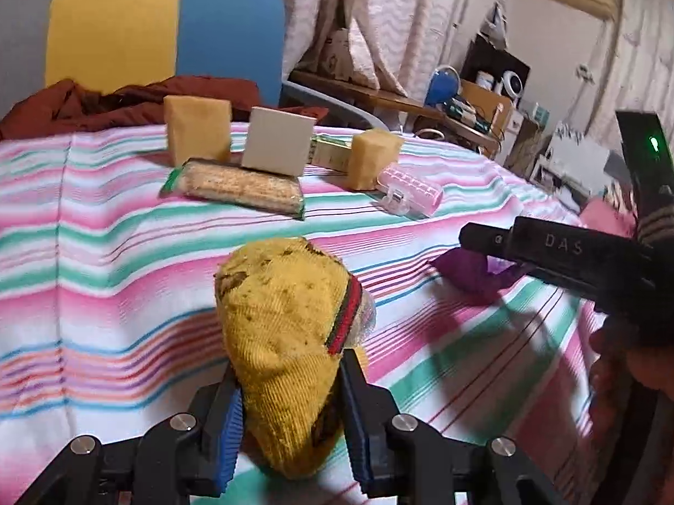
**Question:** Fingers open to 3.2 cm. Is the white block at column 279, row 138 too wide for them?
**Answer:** yep

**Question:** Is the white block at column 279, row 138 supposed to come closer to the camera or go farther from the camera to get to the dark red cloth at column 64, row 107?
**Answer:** farther

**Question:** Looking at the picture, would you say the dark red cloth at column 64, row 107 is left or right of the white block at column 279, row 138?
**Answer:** left

